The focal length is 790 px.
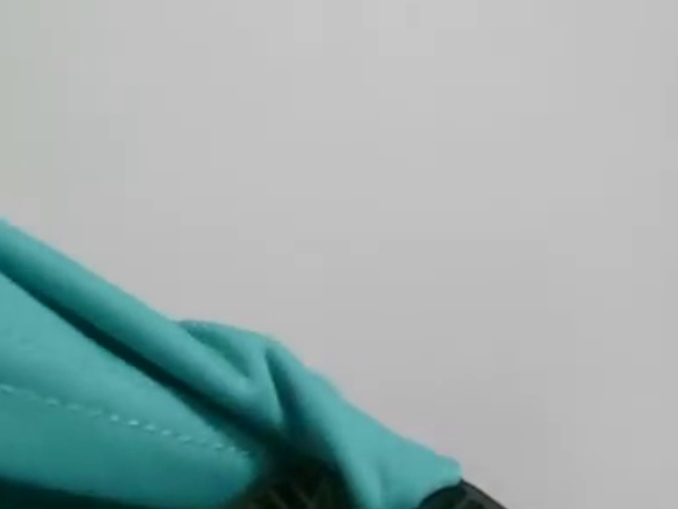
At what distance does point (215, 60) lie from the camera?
361mm

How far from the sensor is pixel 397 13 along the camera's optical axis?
0.372m

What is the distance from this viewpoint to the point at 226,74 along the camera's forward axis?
0.360 meters

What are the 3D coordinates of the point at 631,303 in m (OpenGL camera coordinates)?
(0.136, -0.023, -0.357)

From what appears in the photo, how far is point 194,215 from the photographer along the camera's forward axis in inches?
13.74

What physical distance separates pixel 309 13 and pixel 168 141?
86 mm

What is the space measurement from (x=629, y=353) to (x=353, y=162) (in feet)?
0.504

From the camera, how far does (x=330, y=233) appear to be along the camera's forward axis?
351mm

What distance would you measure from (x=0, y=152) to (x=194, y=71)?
8.6cm

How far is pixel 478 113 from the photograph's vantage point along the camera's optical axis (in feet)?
1.202

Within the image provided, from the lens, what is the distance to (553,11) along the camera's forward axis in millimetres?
377

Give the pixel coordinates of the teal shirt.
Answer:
[55,416]

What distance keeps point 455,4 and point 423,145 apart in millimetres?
69

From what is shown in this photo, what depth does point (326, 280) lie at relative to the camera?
34.8 cm

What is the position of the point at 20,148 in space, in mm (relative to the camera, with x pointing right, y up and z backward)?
(-131, 43, -350)
